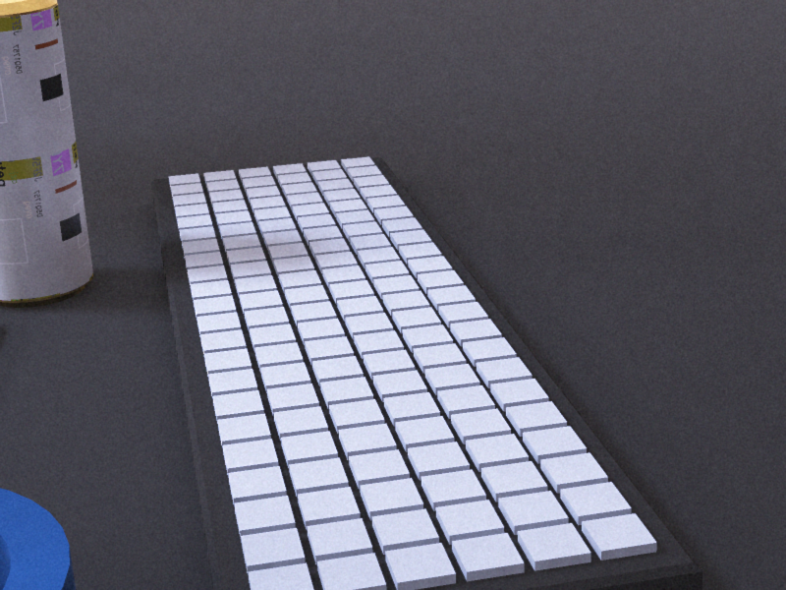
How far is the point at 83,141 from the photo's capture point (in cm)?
87.7

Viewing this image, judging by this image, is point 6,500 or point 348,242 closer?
point 6,500

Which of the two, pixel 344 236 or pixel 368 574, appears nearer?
pixel 368 574

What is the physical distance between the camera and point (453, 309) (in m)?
0.534

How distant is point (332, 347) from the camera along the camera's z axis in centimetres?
50.4

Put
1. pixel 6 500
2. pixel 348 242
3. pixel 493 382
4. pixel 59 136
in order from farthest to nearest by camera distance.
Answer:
pixel 348 242, pixel 59 136, pixel 493 382, pixel 6 500

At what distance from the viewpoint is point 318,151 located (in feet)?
2.716

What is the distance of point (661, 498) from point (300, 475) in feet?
0.375

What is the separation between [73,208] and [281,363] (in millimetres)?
159

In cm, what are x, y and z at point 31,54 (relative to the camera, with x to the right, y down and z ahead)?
(-15.2, -10.1, 56.5)

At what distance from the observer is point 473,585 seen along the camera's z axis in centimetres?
35.9

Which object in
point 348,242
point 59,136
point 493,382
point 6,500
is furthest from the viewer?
point 348,242

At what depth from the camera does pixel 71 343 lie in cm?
56.2

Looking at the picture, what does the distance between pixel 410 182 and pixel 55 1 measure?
0.246m

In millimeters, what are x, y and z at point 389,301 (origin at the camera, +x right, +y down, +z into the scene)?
(-1, 3, 545)

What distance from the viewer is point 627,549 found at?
36.8 cm

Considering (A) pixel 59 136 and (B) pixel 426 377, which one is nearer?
(B) pixel 426 377

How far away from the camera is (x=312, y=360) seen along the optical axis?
49.6cm

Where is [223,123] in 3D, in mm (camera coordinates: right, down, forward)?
(-114, -115, 906)

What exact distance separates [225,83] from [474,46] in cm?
21.9

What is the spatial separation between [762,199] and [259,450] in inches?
14.77

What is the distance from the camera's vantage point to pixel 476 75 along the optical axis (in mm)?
1013

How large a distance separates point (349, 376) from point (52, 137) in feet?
0.630
